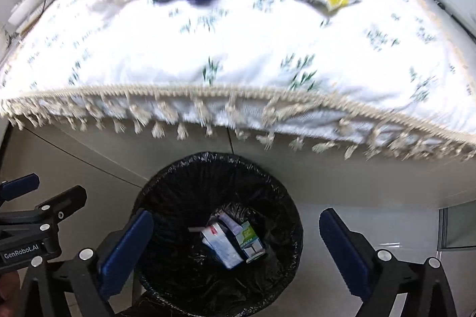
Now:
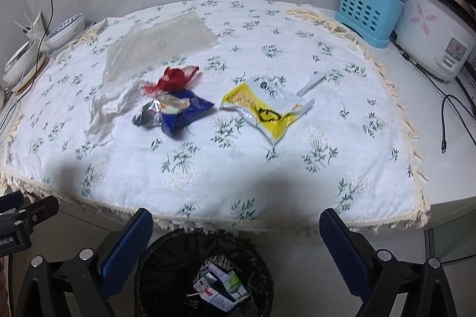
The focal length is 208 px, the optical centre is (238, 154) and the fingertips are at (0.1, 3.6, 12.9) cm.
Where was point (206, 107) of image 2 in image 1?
out of view
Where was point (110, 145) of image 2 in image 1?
[115, 22]
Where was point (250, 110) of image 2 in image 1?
out of view
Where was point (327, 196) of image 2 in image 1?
[400, 80]
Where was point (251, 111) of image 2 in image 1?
out of view
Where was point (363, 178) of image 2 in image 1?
[432, 73]
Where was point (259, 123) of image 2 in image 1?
out of view
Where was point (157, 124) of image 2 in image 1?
out of view
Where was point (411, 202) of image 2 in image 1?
out of view
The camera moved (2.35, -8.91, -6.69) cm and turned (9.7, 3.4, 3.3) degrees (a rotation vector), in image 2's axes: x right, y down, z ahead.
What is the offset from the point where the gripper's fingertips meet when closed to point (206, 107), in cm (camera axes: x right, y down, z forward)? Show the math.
Match in image 1: out of view, so can't triangulate
Estimated depth ≈ 23.8 cm
Right of the camera = (x - centre x) × depth / focal length = (206 - 238) × 23.8 / 208 = -3.7 cm
Down from the camera = (y - centre y) × depth / focal length = (107 - 154) × 23.8 / 208 = -5.4 cm
Offset = (right, down, depth) - fingertips = (-3.7, -5.4, 23.8) - (0.1, 3.6, 12.9) = (-3.8, -9.0, 10.9) cm
If I closed now, would that point be between the fingertips? no
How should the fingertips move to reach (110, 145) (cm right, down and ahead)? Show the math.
Match in image 1: (115, 22)
Lens distortion: too large to triangulate
Estimated depth ≈ 23.9 cm
Right of the camera ≈ -17.1 cm
Down from the camera ≈ -1.2 cm
Offset = (right, down, depth) - fingertips = (-17.1, -1.2, 23.9) - (0.1, 3.6, 12.9) = (-17.2, -4.8, 11.0) cm
If I closed now, would that point be between the fingertips? no
